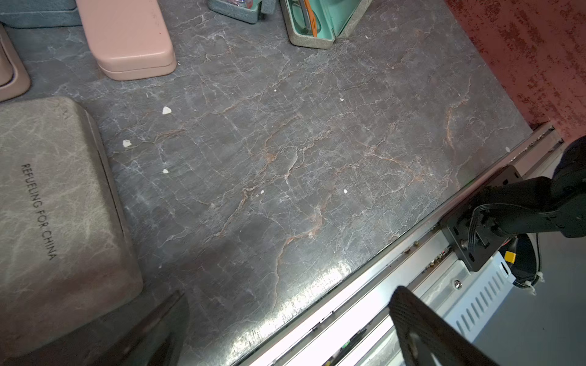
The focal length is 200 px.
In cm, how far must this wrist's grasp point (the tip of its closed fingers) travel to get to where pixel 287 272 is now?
11.8

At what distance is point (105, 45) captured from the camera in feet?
0.612

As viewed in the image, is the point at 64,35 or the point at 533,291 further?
the point at 533,291

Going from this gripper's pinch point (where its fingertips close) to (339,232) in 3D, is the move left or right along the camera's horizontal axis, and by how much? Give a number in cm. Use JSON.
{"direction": "right", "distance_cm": 5.6}

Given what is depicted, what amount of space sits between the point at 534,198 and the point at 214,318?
356 mm

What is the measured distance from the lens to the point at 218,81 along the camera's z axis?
0.244 metres

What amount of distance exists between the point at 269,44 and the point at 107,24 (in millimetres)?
172

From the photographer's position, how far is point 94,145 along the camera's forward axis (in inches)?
6.73

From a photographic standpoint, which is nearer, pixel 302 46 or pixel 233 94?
pixel 233 94

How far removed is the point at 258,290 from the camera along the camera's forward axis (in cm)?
19.6

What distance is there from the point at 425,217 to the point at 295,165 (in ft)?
0.621

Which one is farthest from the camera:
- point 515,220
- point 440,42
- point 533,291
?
point 440,42

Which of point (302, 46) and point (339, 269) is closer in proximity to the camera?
point (339, 269)

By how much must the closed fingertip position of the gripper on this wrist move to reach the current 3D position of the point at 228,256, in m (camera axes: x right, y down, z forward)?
(-0.059, 0.016, 0.101)

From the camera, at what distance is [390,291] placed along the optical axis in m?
0.234

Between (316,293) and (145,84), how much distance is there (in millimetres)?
272

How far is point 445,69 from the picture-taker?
384mm

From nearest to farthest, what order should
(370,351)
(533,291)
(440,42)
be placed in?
(370,351) → (533,291) → (440,42)

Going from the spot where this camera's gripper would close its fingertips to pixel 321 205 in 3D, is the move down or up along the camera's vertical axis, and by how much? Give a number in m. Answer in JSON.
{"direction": "up", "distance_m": 0.025}

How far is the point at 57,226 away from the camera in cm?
14.0

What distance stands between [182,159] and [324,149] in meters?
0.162

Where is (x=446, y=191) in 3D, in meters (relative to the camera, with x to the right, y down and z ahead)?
(0.228, 0.014, 0.300)

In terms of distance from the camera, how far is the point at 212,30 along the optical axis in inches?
10.29

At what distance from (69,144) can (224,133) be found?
0.122 meters

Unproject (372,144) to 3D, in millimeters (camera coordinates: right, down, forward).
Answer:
(113, -48, 285)

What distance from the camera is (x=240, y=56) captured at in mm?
263

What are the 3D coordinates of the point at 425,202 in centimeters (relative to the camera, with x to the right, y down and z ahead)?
(18.5, 2.8, 28.3)
